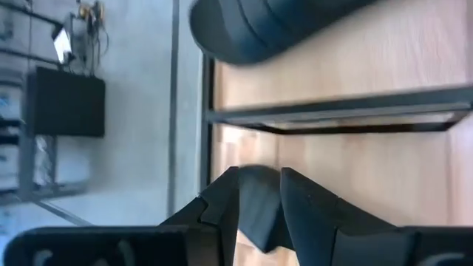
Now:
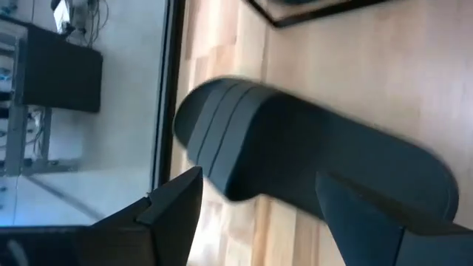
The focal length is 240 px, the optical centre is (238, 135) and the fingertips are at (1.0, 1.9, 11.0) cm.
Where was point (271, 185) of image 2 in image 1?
[286, 240]
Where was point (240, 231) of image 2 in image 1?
[268, 264]
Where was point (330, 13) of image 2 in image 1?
[318, 133]
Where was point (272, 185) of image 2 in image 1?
[287, 240]
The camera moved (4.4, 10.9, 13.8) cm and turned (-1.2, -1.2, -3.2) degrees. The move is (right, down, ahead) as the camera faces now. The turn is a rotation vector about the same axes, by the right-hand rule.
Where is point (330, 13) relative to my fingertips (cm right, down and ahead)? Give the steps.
Match in image 1: (318, 133)
Lens distortion: small
Without the rotation = (318, 133) rotated by (1.2, 1.2, 3.2) degrees = (324, 133)
Shift in y = 133 - 13 = 120 px
Pixels from centre = 133 - 135 = -2 px
Depth = (focal length * move down - pixels from centre * move ahead) / shift = (240 * 10.9 - (-2) * 13.8) / 120 = (2616 - (-27.6)) / 120 = 2643.6 / 120 = 22.0 cm
Right of the camera: about 8.6 cm
Down from the camera: about -11.3 cm
Offset = (right, down, depth) - fingertips = (8.6, -11.3, 22.0) - (1.0, 1.9, 11.0) = (7.6, -13.2, 11.0) cm
Is that point where the fingertips would close? no
